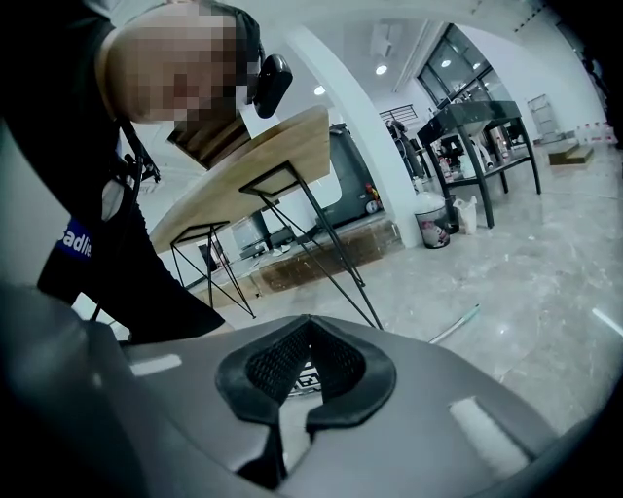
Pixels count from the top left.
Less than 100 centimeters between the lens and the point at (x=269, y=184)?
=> Yep
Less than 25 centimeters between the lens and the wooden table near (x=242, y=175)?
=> Nope
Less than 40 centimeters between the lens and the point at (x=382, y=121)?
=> Nope
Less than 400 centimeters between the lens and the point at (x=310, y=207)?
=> Yep
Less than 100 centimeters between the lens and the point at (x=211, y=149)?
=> Nope
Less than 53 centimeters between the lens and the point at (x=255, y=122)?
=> Nope
